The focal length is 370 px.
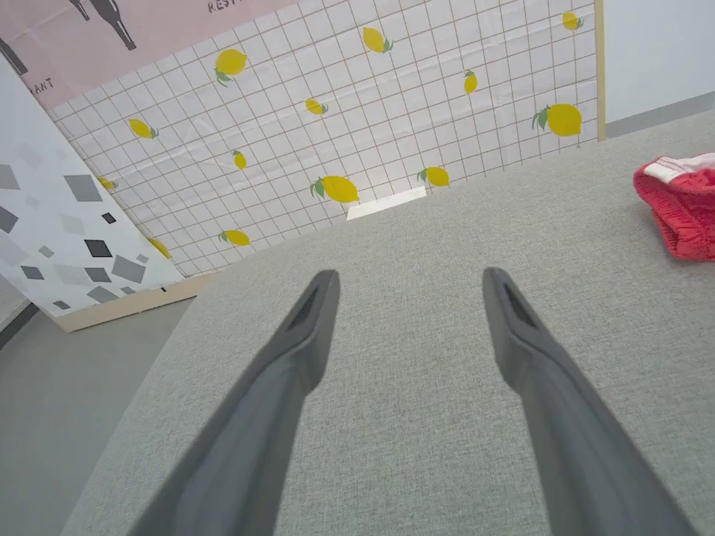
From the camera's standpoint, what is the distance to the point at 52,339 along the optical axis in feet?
4.848

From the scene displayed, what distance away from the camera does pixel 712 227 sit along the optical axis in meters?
0.204

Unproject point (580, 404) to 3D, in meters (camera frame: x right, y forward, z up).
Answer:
(0.041, 0.063, -0.025)

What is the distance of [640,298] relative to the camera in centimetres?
21.3

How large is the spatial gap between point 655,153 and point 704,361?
0.254m

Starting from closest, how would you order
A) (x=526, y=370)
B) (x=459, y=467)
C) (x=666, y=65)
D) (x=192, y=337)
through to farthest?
(x=526, y=370) < (x=459, y=467) < (x=192, y=337) < (x=666, y=65)

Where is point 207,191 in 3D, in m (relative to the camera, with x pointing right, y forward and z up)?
(-0.400, 1.013, 0.207)

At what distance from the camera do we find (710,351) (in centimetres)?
17.5

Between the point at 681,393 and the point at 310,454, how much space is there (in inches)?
8.39

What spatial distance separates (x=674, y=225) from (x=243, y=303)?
15.42 inches

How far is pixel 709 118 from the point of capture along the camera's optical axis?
350 millimetres

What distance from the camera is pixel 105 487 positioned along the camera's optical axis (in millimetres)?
300

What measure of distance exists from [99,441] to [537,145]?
4.269 ft

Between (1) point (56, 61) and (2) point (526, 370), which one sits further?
(1) point (56, 61)

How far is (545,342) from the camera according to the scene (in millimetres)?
77

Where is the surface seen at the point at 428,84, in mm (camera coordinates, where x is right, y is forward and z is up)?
(163, 808, 425)

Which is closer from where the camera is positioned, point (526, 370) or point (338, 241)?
point (526, 370)

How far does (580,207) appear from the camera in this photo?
0.999 ft

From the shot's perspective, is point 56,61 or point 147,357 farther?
point 147,357

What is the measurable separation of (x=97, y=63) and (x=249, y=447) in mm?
1064

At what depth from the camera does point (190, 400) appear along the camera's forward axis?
32.7 cm

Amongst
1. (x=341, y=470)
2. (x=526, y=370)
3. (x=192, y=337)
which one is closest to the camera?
(x=526, y=370)

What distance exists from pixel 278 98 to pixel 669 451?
908mm
